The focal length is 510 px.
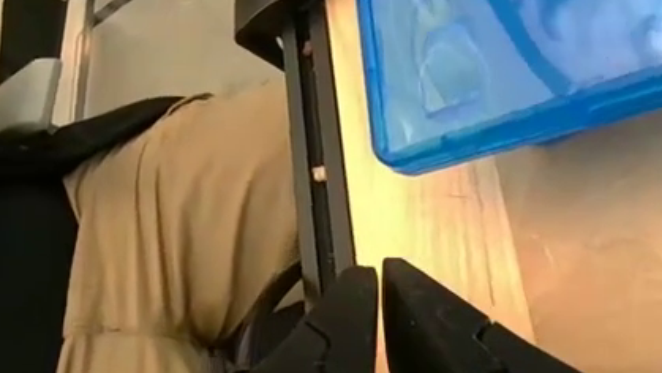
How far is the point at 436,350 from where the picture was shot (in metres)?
0.069

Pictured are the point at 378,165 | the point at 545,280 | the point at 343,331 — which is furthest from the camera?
the point at 378,165

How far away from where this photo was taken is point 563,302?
116 mm

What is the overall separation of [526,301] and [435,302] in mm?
49

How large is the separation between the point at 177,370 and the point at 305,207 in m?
0.437

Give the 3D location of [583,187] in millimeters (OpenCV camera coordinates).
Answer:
(59, 0, 119)

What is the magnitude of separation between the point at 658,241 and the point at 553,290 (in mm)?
24

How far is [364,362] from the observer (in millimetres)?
64

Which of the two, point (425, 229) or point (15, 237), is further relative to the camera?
point (15, 237)

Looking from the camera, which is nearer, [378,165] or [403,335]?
[403,335]

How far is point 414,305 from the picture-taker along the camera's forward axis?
8.1 cm

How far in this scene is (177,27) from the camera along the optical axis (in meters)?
1.728

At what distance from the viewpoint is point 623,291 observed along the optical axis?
110 mm

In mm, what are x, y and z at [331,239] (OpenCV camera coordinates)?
(0, 16, 160)

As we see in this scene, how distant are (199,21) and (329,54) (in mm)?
1611

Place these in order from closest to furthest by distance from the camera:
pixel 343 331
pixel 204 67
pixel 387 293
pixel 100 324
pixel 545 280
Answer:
pixel 343 331
pixel 387 293
pixel 545 280
pixel 100 324
pixel 204 67

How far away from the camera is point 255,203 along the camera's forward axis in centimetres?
54.9

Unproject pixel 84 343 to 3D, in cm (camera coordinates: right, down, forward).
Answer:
(-26.3, 16.8, 54.5)

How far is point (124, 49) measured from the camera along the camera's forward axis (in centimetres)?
192.5

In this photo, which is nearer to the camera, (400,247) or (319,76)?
(400,247)

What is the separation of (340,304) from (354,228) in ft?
0.242

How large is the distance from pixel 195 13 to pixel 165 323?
1362 millimetres

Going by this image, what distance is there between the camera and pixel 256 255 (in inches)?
22.02
